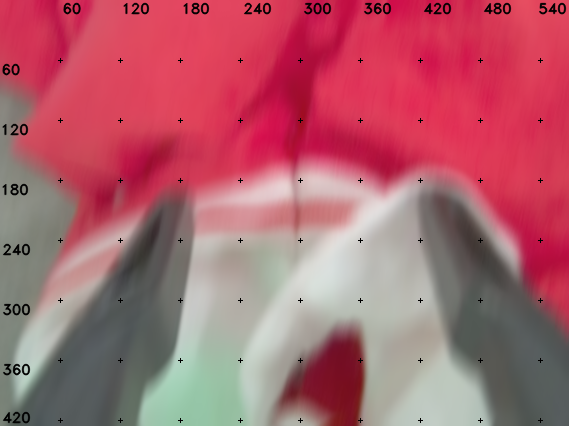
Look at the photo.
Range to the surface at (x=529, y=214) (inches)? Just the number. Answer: 5
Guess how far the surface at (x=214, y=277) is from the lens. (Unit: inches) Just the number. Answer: 5
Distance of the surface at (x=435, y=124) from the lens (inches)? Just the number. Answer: 5
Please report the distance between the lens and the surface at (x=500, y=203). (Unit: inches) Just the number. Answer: 5
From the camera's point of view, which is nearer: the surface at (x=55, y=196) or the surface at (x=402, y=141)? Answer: surface at (x=402, y=141)
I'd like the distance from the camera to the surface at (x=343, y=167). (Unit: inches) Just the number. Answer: 5
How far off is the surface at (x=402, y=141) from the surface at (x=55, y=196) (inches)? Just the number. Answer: 4
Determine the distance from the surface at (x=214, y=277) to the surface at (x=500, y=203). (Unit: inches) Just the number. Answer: 3
